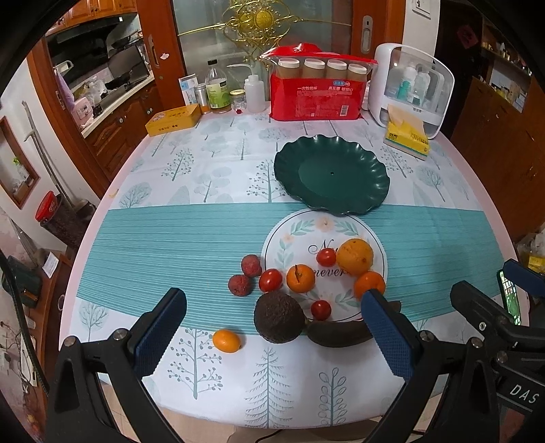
**Question:** What's the depth to point <269, 323>? In centimeters, please. No need to be exact. Number only.
**Answer:** 21

**Question:** Depth reading at point <238, 131>? In centimeters, please. No need to be exact. Number only.
**Answer:** 55

**Question:** Determine the additional camera distance of point <410, 225> over point <102, 290>. In centimeters, please. No need to be exact. Number only.
**Answer:** 8

**Question:** From the camera's viewpoint, is point <143, 326> closer in than point <276, 309>? Return a boolean.
**Answer:** True

**Question:** Tell me the distance from the camera to point <112, 200>. In centimeters, please. No need to be exact. Number only.
**Answer:** 39

**Question:** If I drew a straight line from point <143, 326> to point <276, 309>, how long would it be? In centimeters, please. No need to be exact. Number only.
**Answer:** 17

